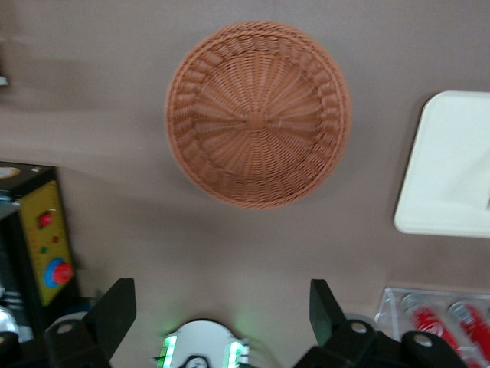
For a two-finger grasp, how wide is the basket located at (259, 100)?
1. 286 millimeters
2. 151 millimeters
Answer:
1. 286 millimeters
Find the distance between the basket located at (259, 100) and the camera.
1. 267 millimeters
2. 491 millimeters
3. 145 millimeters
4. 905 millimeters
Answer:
2. 491 millimeters
